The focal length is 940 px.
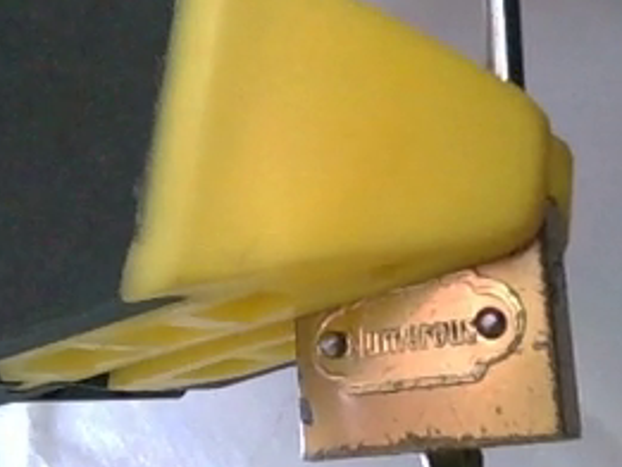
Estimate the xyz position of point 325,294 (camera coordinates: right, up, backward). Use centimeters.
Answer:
(0.2, -0.6, -9.5)

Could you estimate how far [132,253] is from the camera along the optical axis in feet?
0.284

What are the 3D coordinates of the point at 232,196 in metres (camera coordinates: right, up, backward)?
(-0.007, 0.003, -0.085)

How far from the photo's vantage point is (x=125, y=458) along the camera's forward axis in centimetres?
27.0

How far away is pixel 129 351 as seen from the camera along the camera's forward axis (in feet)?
0.349

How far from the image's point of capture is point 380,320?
9.8cm

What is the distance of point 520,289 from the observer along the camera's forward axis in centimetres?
9.2

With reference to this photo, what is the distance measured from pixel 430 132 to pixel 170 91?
2.4 cm

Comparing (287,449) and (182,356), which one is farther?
(287,449)

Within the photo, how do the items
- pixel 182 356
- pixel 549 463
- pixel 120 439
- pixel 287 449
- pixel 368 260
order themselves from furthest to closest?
pixel 120 439 > pixel 287 449 > pixel 549 463 > pixel 182 356 > pixel 368 260

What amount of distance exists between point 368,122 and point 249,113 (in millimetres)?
11

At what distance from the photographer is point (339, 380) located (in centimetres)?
10.0

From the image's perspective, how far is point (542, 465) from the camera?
0.551 ft

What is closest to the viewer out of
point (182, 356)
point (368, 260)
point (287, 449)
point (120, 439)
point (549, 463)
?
point (368, 260)

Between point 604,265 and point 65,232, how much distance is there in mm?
112

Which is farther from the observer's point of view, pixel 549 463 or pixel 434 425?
pixel 549 463

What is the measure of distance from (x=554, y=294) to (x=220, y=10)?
4.2cm

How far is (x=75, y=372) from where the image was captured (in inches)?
4.47

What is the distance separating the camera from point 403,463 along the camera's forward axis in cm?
19.4

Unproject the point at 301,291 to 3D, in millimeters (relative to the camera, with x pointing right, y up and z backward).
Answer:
(-1, -6, -92)

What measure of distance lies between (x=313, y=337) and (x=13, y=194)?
33 millimetres

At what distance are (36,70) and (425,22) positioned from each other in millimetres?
151

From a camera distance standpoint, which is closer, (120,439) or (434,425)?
(434,425)
